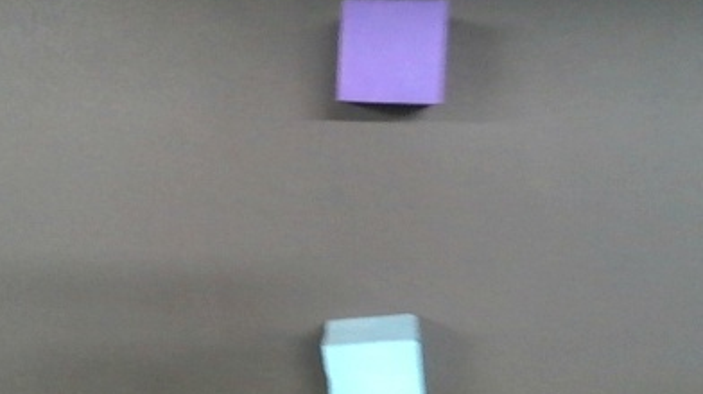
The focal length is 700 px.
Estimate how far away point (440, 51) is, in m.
0.41
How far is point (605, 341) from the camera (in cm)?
48.1
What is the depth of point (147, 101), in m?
0.50
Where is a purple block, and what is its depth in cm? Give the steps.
Location: (393, 38)
Opposite edges: (340, 49), (446, 53)
Size in pixels = √((446 - 340)² + (53 - 49)²) = 106 px
True size ≈ 6.3 cm
Distance from the camera = focal length · true size / size in pixels = 700 · 6.3 / 106 = 41.6 cm
